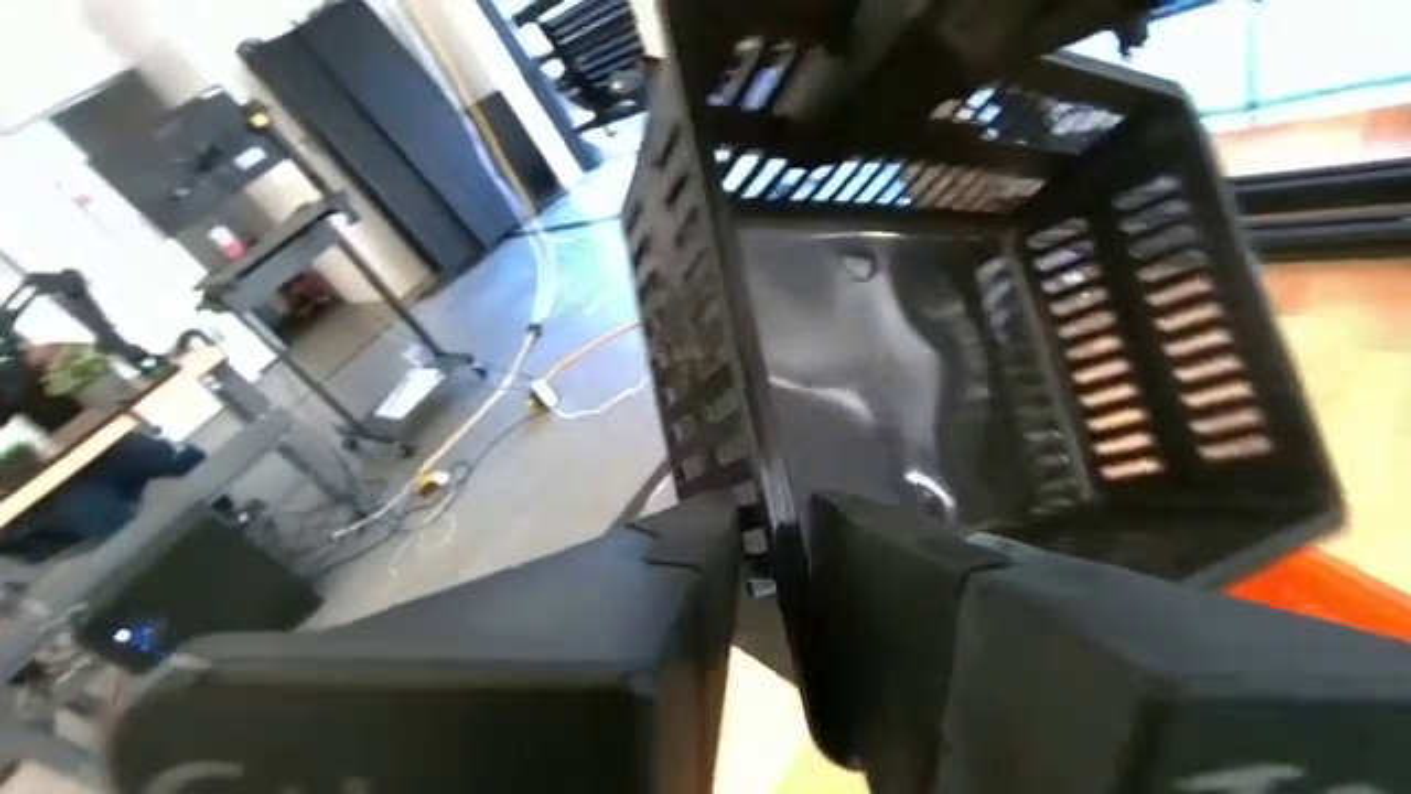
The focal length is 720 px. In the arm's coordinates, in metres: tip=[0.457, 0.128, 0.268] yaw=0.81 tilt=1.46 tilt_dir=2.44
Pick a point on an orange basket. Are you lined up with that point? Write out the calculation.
Orange basket: pixel (1310, 585)
Spot straight below the gripper: (777, 527)
Offset right in the picture ≈ 0.139 m
Offset up in the picture ≈ 0.109 m (measured parallel to the ground, though from here the point appears below the landing spot)
Picture right, in the arm's axes = (cos(yaw), sin(yaw)) = (cos(0.81), sin(0.81)) = (0.689, 0.724)
Picture up, in the arm's axes = (-sin(yaw), cos(yaw)) = (-0.724, 0.689)
Move = offset right * picture right + offset up * picture up = 0.139 * (0.689, 0.724) + 0.109 * (-0.724, 0.689) = (0.017, 0.176) m
Goal = tip + move = (0.457, 0.128) + (0.017, 0.176) = (0.474, 0.304) m
Distance to move = sqrt(0.017^2 + 0.176^2) = 0.177 m
Lined up (within 0.02 m)? 0.177 >= 0.02, so no
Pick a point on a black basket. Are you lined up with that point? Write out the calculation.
Black basket: pixel (962, 338)
Spot straight below the gripper: (777, 527)
Offset right in the picture ≈ 0.055 m
Offset up in the picture ≈ 0.125 m
Picture right, in the arm's axes = (cos(yaw), sin(yaw)) = (cos(0.81), sin(0.81)) = (0.689, 0.724)
Picture up, in the arm's axes = (-sin(yaw), cos(yaw)) = (-0.724, 0.689)
Move = offset right * picture right + offset up * picture up = 0.055 * (0.689, 0.724) + 0.125 * (-0.724, 0.689) = (-0.053, 0.126) m
Goal = tip + move = (0.457, 0.128) + (-0.053, 0.126) = (0.404, 0.254) m
Distance to move = sqrt((-0.053)^2 + 0.126^2) = 0.137 m
Lined up (within 0.02 m)? 0.137 >= 0.02, so no
